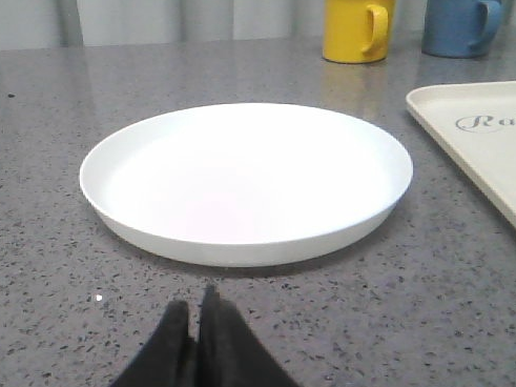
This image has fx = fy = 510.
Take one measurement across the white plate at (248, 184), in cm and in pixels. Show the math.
Real size ≈ 16.6 cm
Edge pixels: (80, 185), (408, 185)
Apparent size = 408 - 80 = 328 px
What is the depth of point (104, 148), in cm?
32.2
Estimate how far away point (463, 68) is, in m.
0.496
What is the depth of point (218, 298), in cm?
11.9
